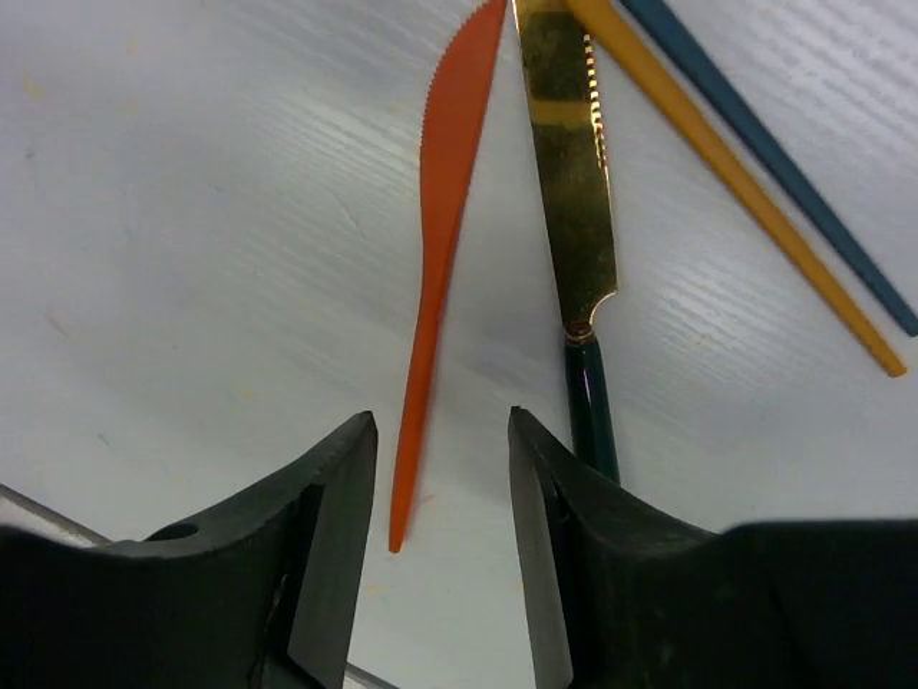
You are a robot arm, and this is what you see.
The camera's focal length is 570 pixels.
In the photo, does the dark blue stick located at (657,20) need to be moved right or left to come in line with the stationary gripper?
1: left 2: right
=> 1
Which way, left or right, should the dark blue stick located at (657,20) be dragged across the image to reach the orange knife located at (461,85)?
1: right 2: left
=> 2
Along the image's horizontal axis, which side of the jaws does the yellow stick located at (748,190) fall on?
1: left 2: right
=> 2
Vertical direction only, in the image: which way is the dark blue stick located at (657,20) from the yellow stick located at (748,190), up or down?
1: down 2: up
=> 2
